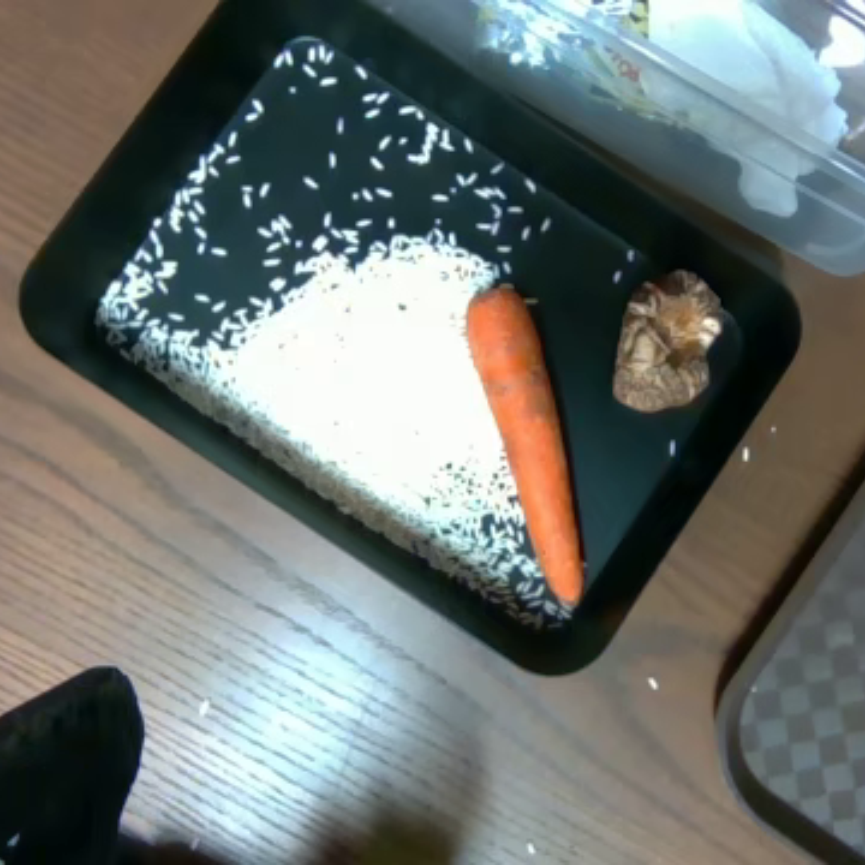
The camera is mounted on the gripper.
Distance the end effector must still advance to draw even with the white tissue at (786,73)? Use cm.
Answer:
29.8 centimeters more.
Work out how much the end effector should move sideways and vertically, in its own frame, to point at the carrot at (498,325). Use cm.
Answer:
To line the gripper up with the carrot at (498,325) in its own frame, it should move 0.6 centimeters to the left and 3.1 centimeters down.
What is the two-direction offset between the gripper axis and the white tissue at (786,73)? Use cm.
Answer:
The sideways and vertical offset from the gripper's axis to the white tissue at (786,73) is 11.8 centimeters to the right and 6.5 centimeters up.
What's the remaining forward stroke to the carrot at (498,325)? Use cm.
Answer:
Approx. 24.1 centimeters.
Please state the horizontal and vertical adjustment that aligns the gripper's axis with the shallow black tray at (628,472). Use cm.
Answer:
Move 5.1 centimeters to the right and 9.5 centimeters down.
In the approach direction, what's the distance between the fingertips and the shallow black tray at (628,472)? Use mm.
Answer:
Looks like 233 millimeters.
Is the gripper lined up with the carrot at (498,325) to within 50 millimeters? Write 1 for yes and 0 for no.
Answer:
1
